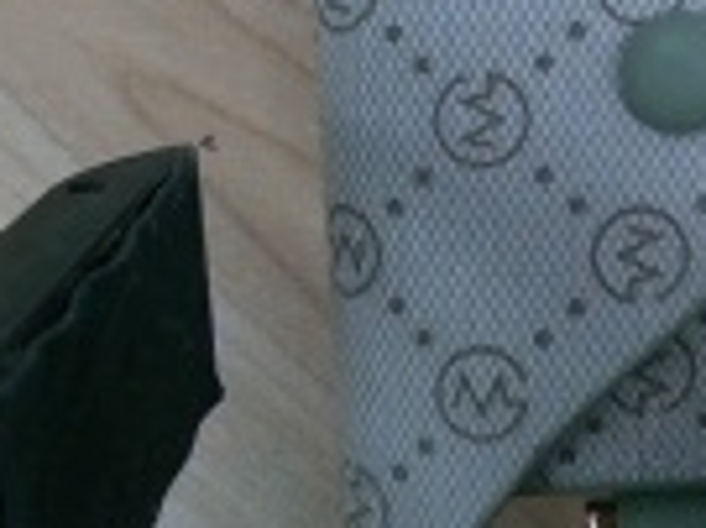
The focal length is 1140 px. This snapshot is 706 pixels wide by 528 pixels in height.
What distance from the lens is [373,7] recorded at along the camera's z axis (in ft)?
0.331

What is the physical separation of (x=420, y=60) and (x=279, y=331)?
4.3cm

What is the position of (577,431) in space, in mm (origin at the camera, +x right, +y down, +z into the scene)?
(21, 16, 107)

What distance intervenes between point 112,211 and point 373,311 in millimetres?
29

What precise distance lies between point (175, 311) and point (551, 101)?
3.6cm

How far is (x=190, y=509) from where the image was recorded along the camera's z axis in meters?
0.138

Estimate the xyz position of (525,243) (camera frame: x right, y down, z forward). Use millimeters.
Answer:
(16, -2, 101)

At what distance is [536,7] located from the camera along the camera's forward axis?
0.318 ft

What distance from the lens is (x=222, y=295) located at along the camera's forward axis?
0.133m

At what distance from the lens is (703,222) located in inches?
3.82

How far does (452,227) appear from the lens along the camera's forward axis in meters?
0.102

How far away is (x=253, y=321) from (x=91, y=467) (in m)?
0.054

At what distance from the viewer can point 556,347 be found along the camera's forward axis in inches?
3.99

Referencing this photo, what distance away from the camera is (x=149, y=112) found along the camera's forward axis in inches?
5.14

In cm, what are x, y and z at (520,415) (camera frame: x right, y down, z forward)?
(1.5, 1.3, 10.3)

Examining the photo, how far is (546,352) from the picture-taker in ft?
0.333
